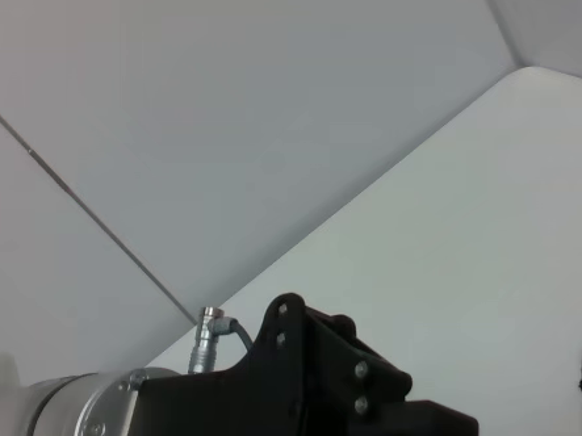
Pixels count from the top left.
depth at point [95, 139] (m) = 0.667
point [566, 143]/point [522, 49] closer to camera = point [566, 143]
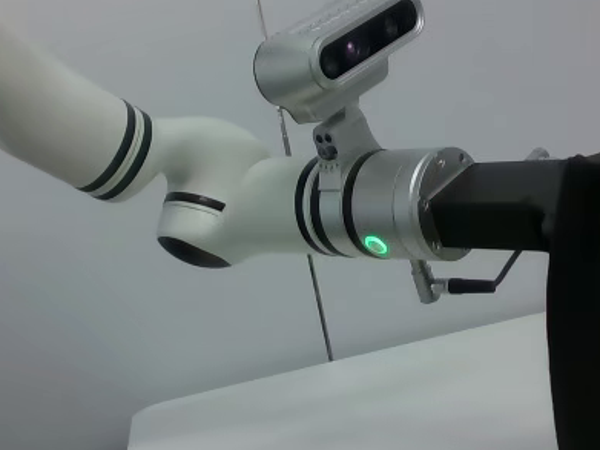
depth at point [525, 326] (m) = 0.868
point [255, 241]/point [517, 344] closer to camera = point [255, 241]
